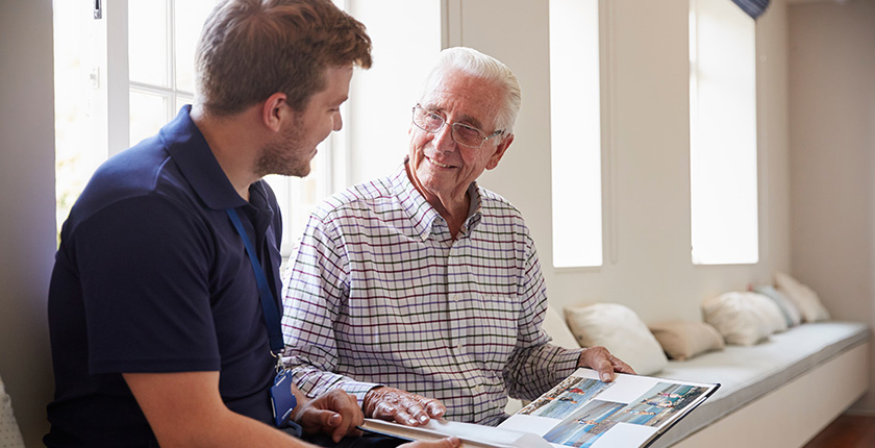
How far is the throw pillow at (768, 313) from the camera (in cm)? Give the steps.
Opposite edges: (753, 292), (781, 332)
Physical size ≈ 34.0 cm
Size in pixels = √((781 - 753)² + (332 - 292)²) = 49 px
Focal length ≈ 800 px
Depth = focal length × physical size / size in pixels = 800 × 34.0 / 49 = 555.1 cm
